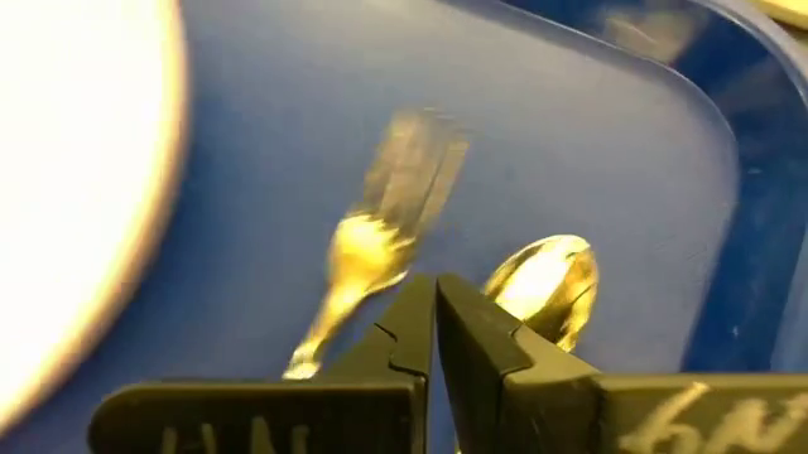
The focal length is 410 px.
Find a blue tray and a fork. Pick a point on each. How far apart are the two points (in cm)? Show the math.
Blue tray: at (638, 151), depth: about 15.2 cm
Fork: at (410, 175), depth: about 15.2 cm
Offset across the image: about 8.5 cm
Depth offset = 15.2 - 15.2 = 0.0 cm
Total distance = sqrt(offset across the image^2 + depth offset^2) = sqrt(8.5^2 + 0.0^2) = 8.5 cm
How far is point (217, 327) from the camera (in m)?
0.142
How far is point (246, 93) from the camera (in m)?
0.161
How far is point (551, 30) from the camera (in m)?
0.164
